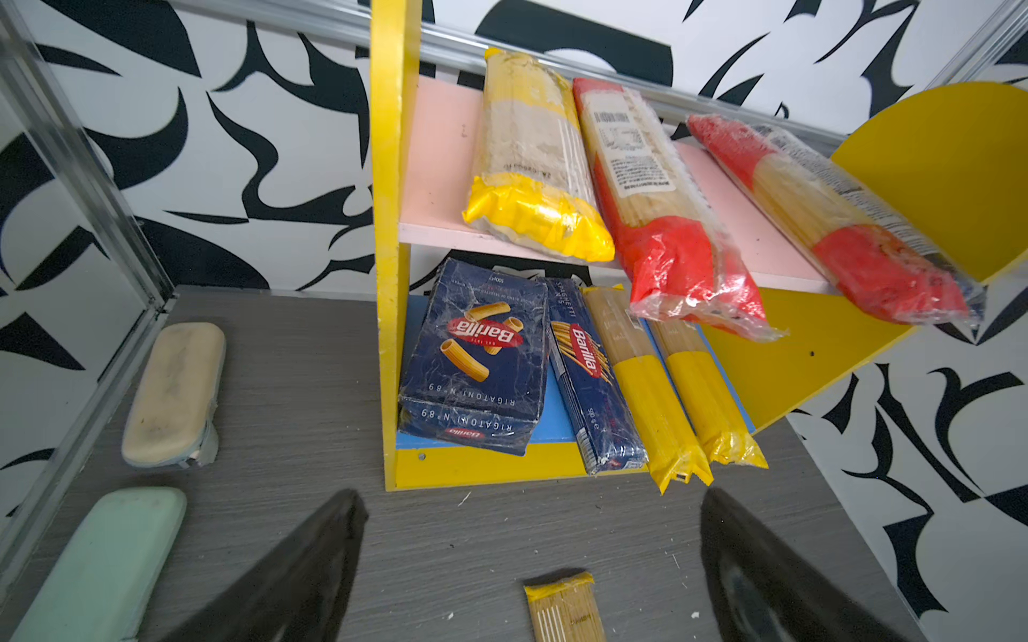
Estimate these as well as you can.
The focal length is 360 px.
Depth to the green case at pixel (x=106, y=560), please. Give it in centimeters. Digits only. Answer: 33.6
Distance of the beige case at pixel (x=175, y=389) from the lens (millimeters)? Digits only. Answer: 437
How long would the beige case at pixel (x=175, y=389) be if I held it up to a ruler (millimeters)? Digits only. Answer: 176
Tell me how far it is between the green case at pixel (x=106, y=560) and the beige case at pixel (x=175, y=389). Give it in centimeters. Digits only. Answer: 16.6
